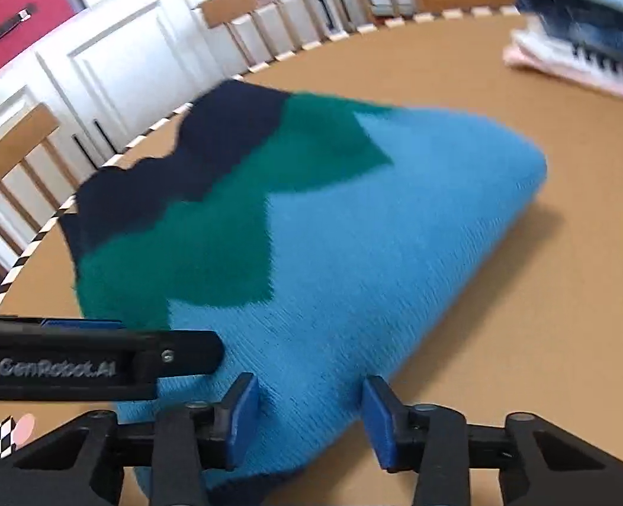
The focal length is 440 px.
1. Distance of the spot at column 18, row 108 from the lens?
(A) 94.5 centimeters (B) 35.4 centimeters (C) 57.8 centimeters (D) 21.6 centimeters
(A)
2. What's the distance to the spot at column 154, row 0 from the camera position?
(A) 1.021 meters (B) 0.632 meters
(A)
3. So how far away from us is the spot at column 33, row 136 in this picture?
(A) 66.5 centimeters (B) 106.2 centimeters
(A)
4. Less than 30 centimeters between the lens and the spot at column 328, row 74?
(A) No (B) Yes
(A)
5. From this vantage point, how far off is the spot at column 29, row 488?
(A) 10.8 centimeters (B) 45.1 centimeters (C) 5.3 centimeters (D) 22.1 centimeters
(C)
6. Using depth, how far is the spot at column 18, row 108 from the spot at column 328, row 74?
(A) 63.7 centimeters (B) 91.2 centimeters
(B)
